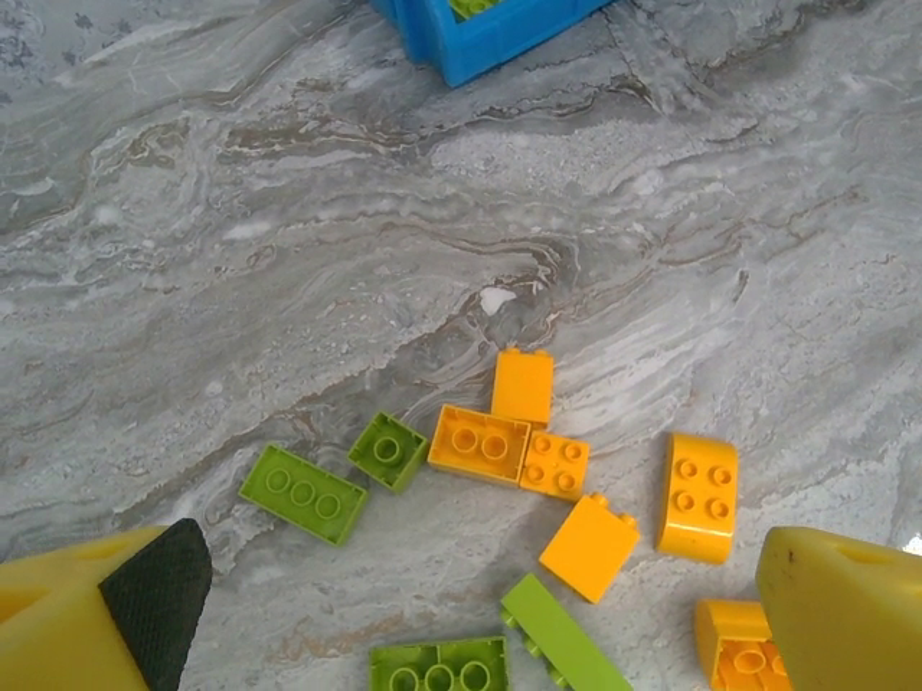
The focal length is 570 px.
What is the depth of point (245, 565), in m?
0.30
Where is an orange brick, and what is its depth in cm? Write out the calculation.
Position in the image: (555, 459)
Endpoints: (526, 458), (585, 473)
Apparent span = sqrt((585 - 526)**2 + (473 - 458)**2) = 61 px
Real span ~ 3.1 cm
Distance = focal length * real span / apparent span = 570 * 3.1 / 61 = 29.0 cm
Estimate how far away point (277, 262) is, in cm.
37.5
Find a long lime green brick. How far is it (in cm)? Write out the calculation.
Position in the image: (578, 665)
Endpoints: (548, 660), (581, 630)
Apparent span = sqrt((581 - 548)**2 + (660 - 630)**2) = 45 px
Real span ~ 1.9 cm
Distance = focal length * real span / apparent span = 570 * 1.9 / 45 = 24.1 cm
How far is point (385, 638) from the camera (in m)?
0.28
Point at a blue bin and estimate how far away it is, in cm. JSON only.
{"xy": [466, 49], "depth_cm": 37.4}
